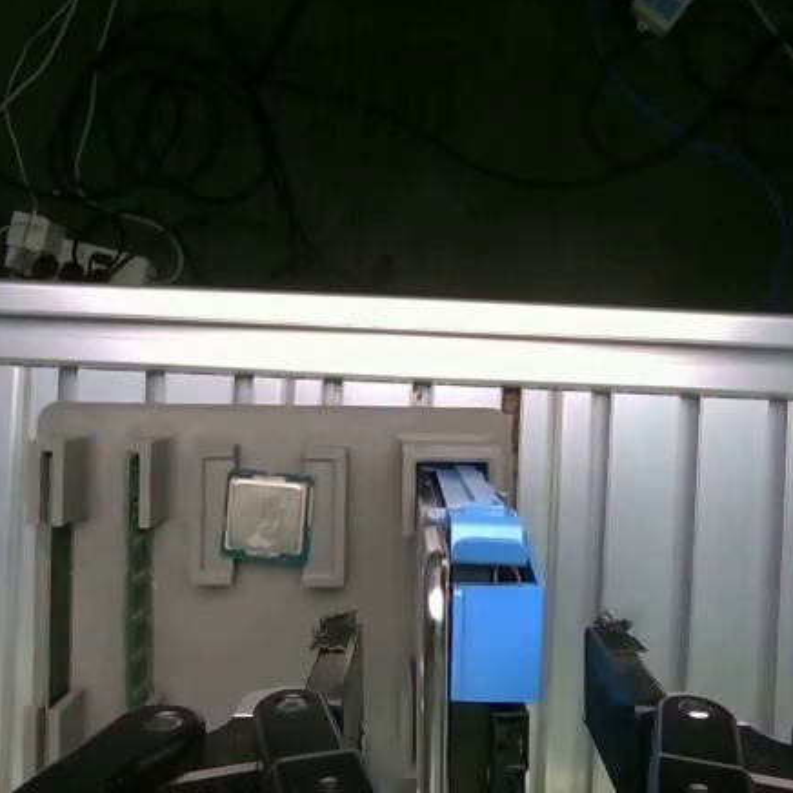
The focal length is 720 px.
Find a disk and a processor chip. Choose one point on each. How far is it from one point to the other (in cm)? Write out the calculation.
Disk: at (488, 621), depth ≈ 16.0 cm
Processor chip: at (266, 515), depth ≈ 29.9 cm
Offset across the image ≈ 7.6 cm
Depth offset = 29.9 - 16.0 = 13.9 cm
Total distance = √(offset across the image² + depth offset²) = √(7.6² + 13.9²) = 15.8 cm
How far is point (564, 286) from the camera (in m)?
1.144
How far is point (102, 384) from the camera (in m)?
0.319
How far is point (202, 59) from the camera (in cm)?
115.3
